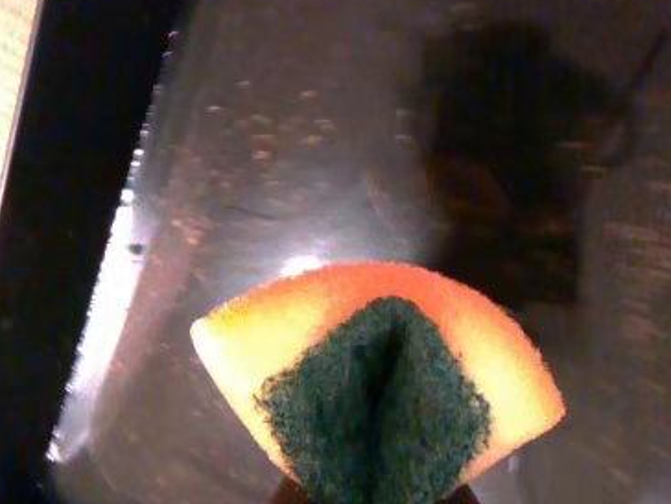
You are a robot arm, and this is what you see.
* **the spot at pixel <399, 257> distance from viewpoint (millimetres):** 149
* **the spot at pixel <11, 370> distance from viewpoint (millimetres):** 152
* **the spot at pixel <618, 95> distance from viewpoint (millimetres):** 127
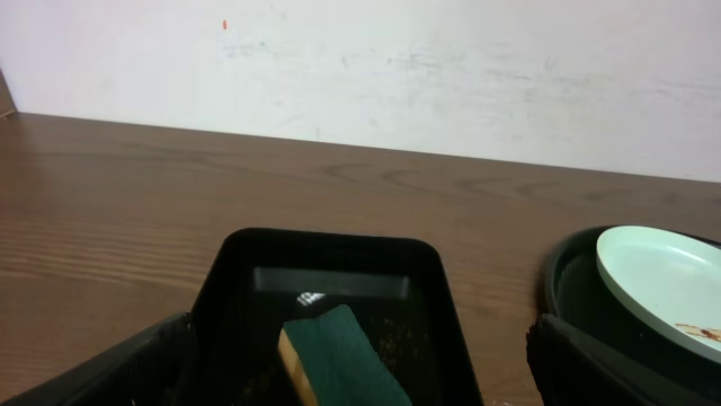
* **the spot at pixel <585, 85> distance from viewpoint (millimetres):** 554
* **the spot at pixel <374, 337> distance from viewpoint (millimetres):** 289
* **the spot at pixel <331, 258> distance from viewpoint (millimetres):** 333
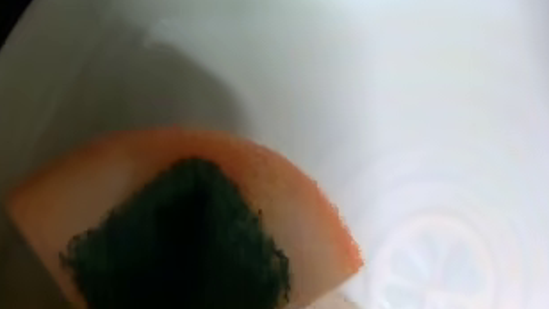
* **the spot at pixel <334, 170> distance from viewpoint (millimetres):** 115
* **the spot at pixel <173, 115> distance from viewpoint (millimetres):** 101
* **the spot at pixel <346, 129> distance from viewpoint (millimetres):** 115
